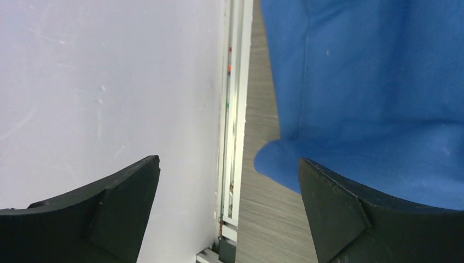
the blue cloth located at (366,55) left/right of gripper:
right
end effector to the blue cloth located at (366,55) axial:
138 millimetres
